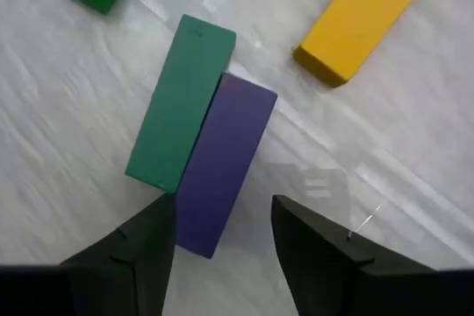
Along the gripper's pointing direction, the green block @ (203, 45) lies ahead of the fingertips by 1.2 inches.
